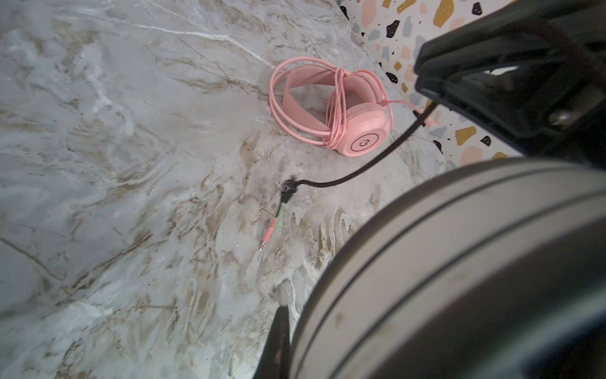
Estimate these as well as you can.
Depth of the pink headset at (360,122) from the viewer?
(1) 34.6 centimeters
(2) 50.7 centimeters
(1) 34.6 centimeters
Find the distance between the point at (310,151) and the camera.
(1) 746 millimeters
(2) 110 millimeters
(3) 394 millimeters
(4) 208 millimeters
(3) 394 millimeters
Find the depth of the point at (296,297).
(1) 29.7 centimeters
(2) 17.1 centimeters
(1) 29.7 centimeters
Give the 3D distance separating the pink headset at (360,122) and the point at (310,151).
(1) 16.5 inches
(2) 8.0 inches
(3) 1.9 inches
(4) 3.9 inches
(4) 3.9 inches
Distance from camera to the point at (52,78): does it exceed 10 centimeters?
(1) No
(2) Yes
(2) Yes
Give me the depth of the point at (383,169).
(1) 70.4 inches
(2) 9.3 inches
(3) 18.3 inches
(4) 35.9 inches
(3) 18.3 inches
